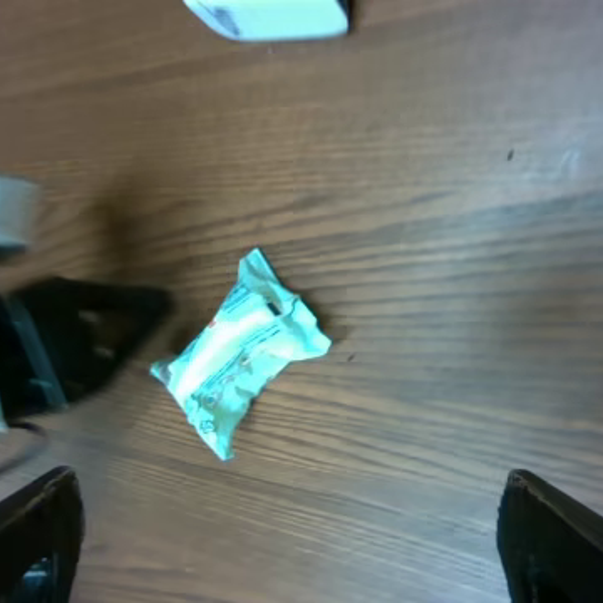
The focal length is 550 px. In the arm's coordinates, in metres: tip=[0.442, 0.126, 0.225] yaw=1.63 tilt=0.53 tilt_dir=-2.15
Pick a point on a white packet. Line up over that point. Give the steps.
White packet: pixel (262, 334)
Where the gripper would land: (465, 316)
Gap right in the image ≈ -0.118 m
Gap up in the image ≈ -0.017 m
Image right, in the arm's axes = (cos(yaw), sin(yaw)) = (cos(1.63), sin(1.63)) = (-0.059, 0.998)
Image up, in the arm's axes = (-sin(yaw), cos(yaw)) = (-0.998, -0.059)
Move = gap right × image right + gap up × image up = -0.118 × (-0.059, 0.998) + (-0.017) × (-0.998, -0.059) = (0.024, -0.117) m
New position = tip + move = (0.442, 0.126) + (0.024, -0.117) = (0.466, 0.009) m
Length of the move = √(0.024² + (-0.117)²) = 0.119 m
Lined up already (within 0.02 m)? 0.119 ≥ 0.02, so no
